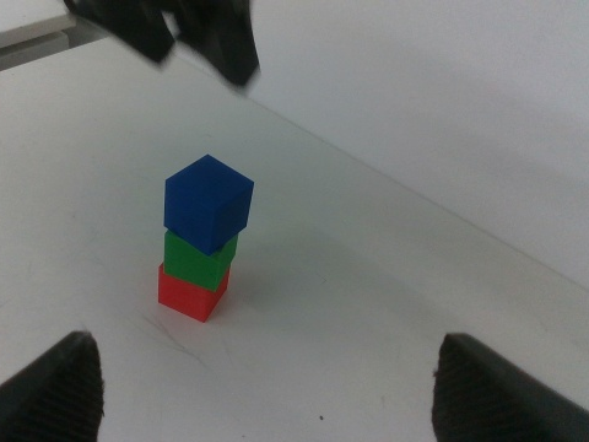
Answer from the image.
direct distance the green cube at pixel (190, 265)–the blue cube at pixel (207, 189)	8 centimetres.
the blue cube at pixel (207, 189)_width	8 centimetres.
